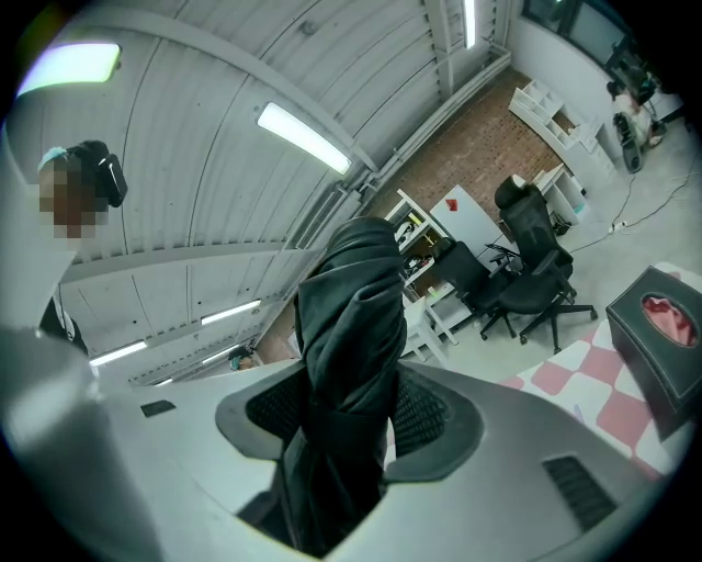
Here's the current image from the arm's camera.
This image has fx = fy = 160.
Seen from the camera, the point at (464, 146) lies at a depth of 2.0 meters.
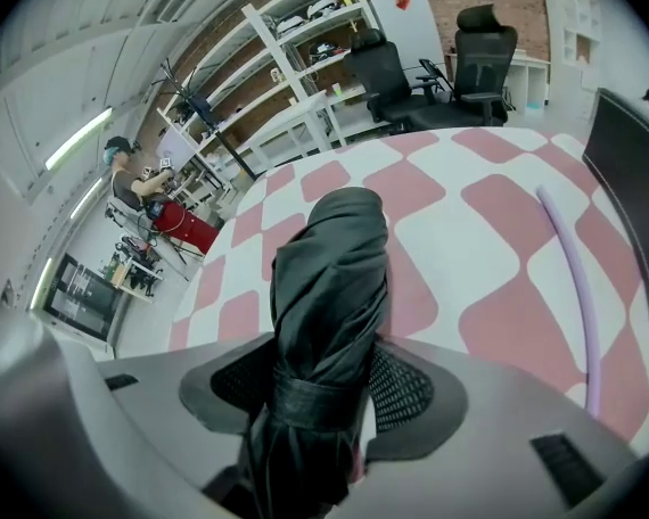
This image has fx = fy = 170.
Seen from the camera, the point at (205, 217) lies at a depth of 2.2 meters.
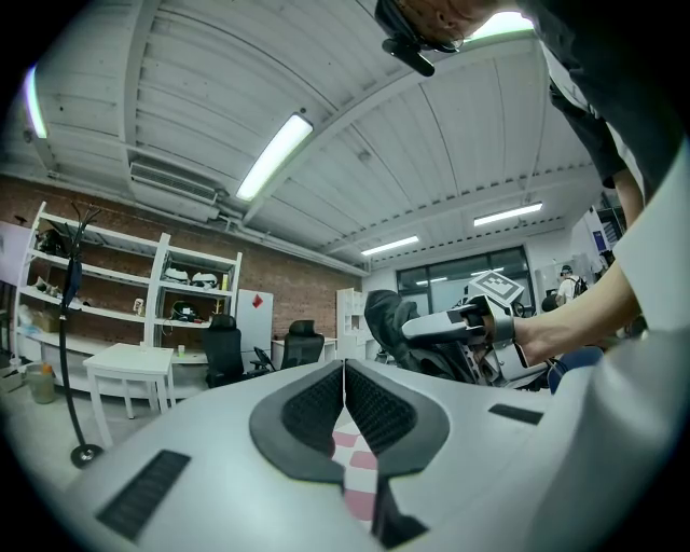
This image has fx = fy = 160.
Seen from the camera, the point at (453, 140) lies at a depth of 1.3 meters.
